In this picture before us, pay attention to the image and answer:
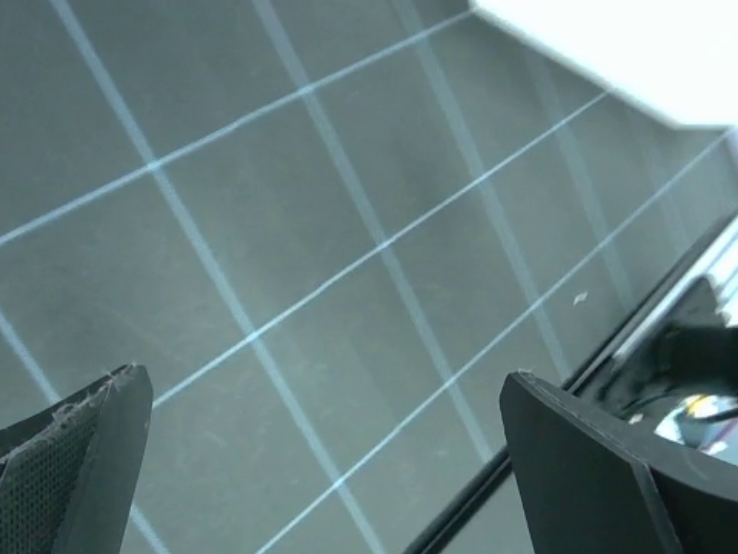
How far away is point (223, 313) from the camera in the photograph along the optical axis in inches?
13.27

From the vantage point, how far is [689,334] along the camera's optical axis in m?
0.526

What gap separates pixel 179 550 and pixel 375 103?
0.298 metres

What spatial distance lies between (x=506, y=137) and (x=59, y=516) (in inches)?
17.12

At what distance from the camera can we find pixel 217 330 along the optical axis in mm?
335

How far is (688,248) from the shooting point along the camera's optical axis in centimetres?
60.9

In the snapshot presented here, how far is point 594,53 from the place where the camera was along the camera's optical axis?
478 millimetres

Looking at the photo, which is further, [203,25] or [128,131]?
[203,25]

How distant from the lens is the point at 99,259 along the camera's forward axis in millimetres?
302

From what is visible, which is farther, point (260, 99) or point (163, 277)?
point (260, 99)

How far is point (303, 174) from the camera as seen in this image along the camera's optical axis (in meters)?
0.372

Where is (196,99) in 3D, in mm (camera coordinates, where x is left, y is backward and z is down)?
(97, -338, -99)

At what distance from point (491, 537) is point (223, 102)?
34.9 cm

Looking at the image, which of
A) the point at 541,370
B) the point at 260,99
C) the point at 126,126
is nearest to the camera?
the point at 126,126

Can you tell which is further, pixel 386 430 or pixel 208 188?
pixel 386 430

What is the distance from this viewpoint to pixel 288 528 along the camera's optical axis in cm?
35.0

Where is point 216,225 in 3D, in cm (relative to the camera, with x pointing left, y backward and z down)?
(8.7, -33.9, -2.9)

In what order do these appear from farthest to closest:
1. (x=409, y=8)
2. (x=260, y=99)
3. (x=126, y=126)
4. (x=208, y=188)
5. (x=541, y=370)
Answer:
(x=541, y=370) → (x=409, y=8) → (x=260, y=99) → (x=208, y=188) → (x=126, y=126)

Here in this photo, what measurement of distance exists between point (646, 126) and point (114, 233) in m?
0.490

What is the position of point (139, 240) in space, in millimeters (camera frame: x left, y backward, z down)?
(122, -315, -19)

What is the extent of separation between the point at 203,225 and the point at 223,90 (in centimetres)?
8.0

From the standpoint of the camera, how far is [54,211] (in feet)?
0.960

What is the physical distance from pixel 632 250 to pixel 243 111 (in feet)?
1.241
